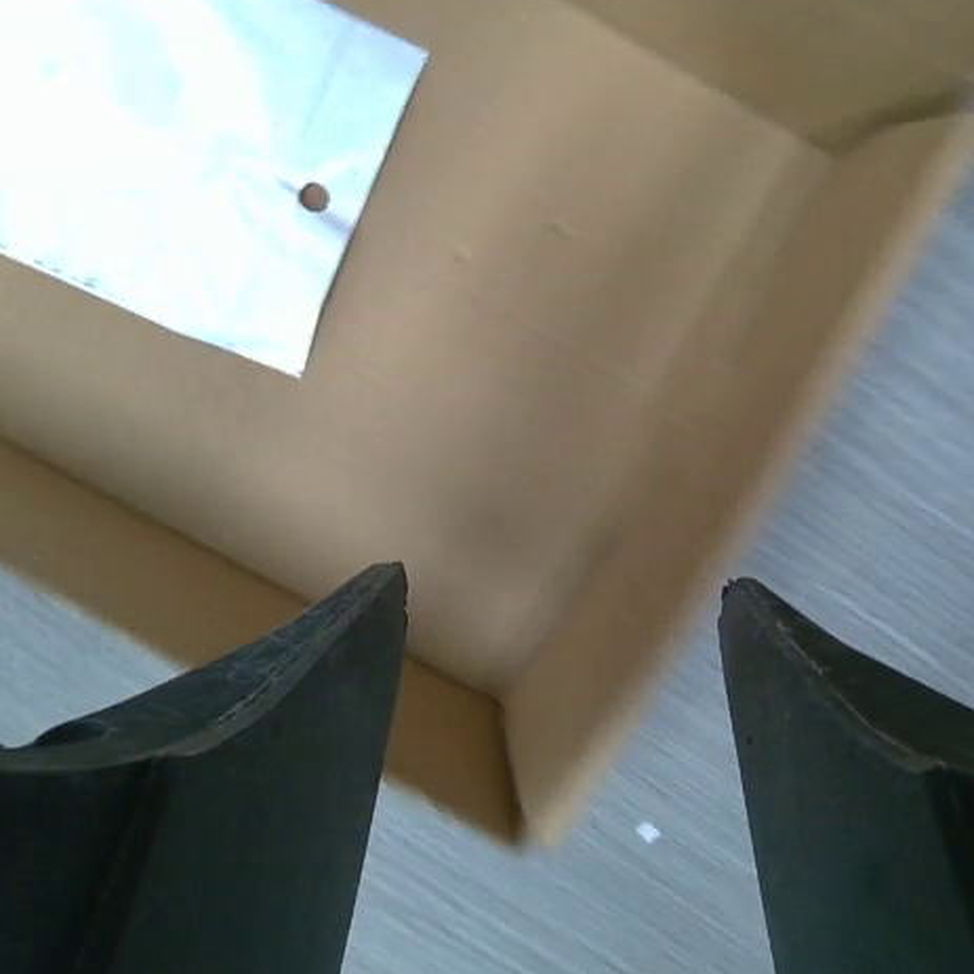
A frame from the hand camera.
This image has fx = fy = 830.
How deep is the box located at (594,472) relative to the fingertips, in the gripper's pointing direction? 7.0 cm.
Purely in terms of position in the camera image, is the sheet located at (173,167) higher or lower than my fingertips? Higher.
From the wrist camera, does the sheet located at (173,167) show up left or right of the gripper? Left.
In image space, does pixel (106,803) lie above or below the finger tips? Below.
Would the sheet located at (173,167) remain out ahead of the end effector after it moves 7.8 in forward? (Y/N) N.
